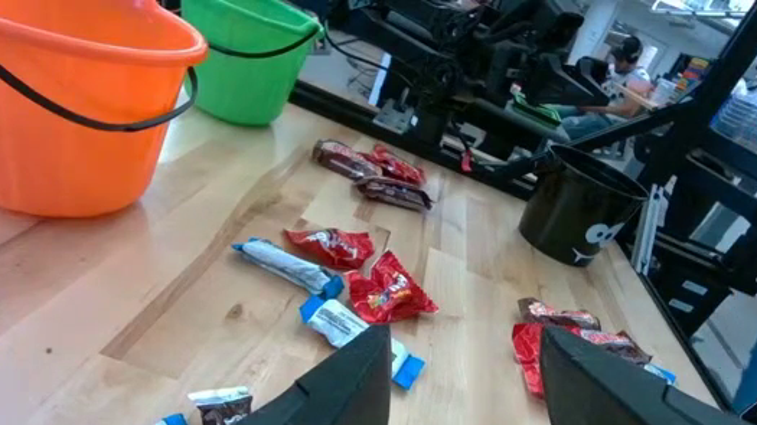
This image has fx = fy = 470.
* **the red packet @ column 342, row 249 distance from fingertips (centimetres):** 30.5
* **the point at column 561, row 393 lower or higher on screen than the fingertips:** lower
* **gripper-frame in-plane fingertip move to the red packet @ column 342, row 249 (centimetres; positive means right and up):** (-8.2, -7.0)
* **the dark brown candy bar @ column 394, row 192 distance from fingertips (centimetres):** 45.0
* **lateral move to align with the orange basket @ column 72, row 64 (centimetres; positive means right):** -19.6
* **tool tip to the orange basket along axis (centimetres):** 16.6
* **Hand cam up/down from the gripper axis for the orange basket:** up
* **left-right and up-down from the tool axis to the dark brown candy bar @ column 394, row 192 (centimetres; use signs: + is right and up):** (-4.8, -5.2)
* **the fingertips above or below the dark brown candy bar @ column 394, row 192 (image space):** below
